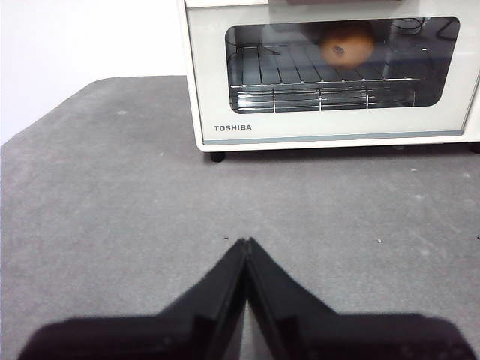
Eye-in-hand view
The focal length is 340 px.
Input: Compute the up-down displacement of the oven seen at (331, 112) from the gripper's pointing axis in the gripper frame. (in cm)
Output: 1.0 centimeters up
Input: How far laterally do the gripper fingers have to travel to be aligned with the potato seen at (347, 46)?
a) 9.8 centimeters left
b) 9.8 centimeters right
Output: b
Input: I want to point straight at the potato seen at (347, 46). In my camera view, up or down?
a) up
b) down
Output: a
Input: Whether the oven seen at (331, 112) is to the gripper's right.
a) No
b) Yes
Output: b
